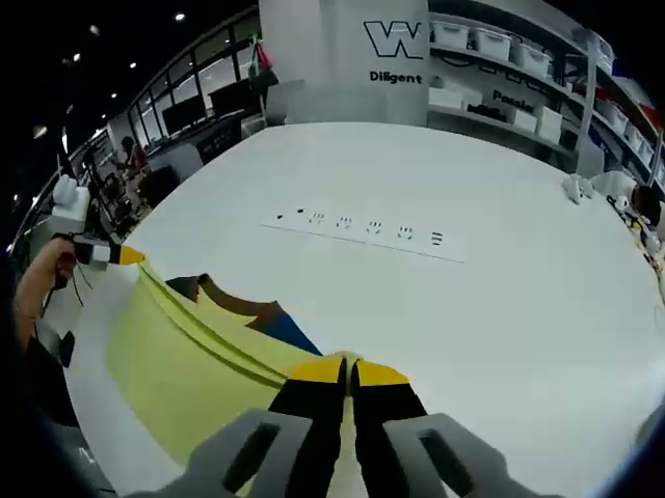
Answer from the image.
Input: How far off is the spot at 491,337 from whoever took this picture?
A. 272 mm
B. 173 mm
C. 110 mm
D. 70 mm
Output: B
Input: Please report the distance between the lens and the spot at 431,208.
A. 913 mm
B. 313 mm
C. 535 mm
Output: B
Input: From the camera, how far is the spot at 442,292?
A. 216 mm
B. 117 mm
C. 63 mm
D. 34 mm
Output: A
Input: Which is farther away in this picture, the spot at 280,107 or the spot at 398,228?
A. the spot at 280,107
B. the spot at 398,228
Output: A
Input: How far is the spot at 491,337 away from the spot at 348,74?
A. 4007 mm
B. 2523 mm
Output: B
